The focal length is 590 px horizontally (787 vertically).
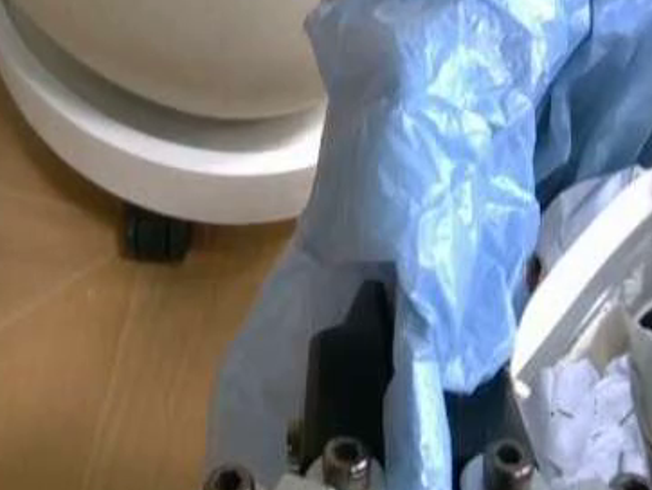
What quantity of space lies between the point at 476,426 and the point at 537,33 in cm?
5.8

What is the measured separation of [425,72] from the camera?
106 millimetres

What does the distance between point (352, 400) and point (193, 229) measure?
40.3 centimetres

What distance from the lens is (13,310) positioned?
0.442m

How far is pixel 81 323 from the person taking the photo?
0.444m

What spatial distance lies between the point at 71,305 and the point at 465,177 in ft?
1.342

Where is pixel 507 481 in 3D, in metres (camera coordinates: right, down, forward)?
(0.029, 0.028, 0.089)

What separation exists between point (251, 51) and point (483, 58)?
0.216 metres

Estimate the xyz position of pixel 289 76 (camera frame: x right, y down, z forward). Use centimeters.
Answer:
(-2.0, -6.8, 32.8)

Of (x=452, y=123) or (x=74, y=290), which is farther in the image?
(x=74, y=290)

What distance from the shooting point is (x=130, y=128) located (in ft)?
1.272

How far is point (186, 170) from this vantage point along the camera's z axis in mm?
381

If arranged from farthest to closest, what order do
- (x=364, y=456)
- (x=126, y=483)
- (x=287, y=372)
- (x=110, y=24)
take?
(x=126, y=483), (x=110, y=24), (x=287, y=372), (x=364, y=456)

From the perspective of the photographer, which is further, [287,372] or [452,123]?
[287,372]

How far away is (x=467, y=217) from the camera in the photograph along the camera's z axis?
4.22 inches

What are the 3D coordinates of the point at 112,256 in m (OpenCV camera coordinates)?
(-0.169, 0.008, 0.469)

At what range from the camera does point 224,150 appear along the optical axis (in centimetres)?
38.9

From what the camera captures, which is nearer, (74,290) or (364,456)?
(364,456)

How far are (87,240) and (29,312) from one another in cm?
6.0

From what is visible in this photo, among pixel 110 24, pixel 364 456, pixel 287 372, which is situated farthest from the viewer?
pixel 110 24

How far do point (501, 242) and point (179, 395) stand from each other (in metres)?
0.361

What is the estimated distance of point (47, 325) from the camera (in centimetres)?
44.1

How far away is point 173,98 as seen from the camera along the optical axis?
35.1 cm
